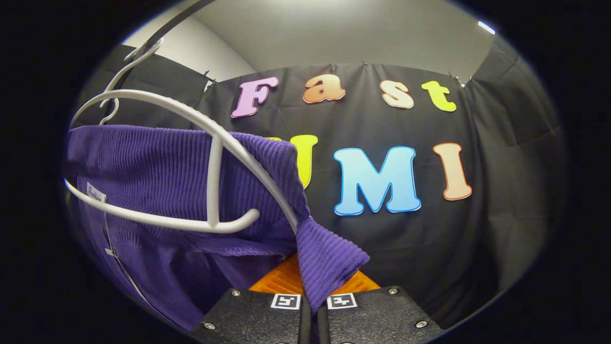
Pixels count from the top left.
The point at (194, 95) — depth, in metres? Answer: 0.907 metres
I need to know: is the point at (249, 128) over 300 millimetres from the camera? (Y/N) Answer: Y
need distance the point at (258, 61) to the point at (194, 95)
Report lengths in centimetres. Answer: 149.9 centimetres
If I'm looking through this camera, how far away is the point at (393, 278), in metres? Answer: 0.466 metres
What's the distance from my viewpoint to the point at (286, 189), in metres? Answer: 0.108 metres
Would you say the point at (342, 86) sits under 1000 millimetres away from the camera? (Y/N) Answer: Y
